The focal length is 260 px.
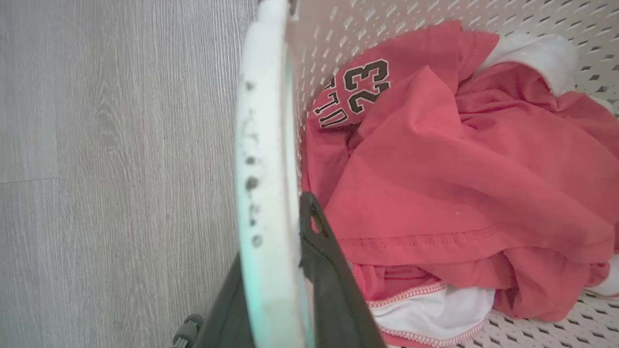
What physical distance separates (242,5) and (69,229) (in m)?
0.407

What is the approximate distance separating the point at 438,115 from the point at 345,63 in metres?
0.067

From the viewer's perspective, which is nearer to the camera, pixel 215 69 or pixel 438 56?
pixel 438 56

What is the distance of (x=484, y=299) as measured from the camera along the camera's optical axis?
172 millimetres

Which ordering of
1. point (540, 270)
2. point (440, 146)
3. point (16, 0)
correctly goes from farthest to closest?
point (16, 0) > point (540, 270) > point (440, 146)

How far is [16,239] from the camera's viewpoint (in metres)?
0.333

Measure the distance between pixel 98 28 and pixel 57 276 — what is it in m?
0.357

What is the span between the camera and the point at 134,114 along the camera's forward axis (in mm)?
349

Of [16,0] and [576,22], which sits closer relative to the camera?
[576,22]

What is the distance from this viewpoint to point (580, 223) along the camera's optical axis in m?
0.137

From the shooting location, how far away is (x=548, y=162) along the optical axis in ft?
0.521

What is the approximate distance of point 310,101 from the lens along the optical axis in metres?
0.170

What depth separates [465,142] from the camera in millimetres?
128

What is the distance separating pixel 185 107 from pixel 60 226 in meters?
0.241

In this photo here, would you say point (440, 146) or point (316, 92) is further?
point (316, 92)

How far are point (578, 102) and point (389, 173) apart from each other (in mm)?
162

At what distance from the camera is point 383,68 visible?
16.5cm

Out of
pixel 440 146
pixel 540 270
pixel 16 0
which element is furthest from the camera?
pixel 16 0

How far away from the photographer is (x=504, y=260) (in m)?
0.165

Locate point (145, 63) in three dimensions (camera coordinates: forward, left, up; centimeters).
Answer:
(35.2, 23.3, 15.7)

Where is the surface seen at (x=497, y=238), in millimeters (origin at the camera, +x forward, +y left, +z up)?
(148, -104, -36)

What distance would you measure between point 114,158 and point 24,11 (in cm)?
26.2

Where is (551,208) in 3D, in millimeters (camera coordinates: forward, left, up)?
(136, -124, -18)
